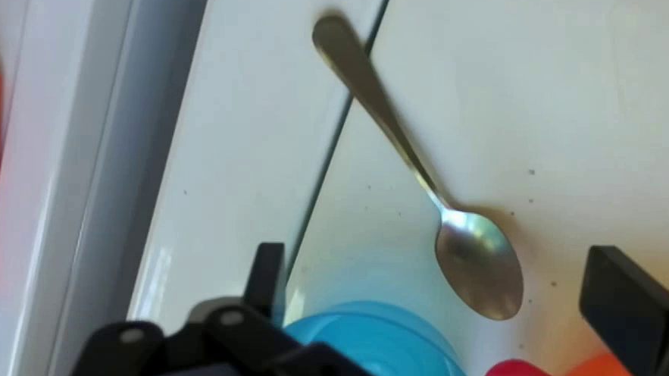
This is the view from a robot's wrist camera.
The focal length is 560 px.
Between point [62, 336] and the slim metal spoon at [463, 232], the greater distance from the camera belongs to point [62, 336].
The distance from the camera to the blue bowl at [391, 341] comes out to 10 inches.
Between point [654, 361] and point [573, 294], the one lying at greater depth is point [573, 294].
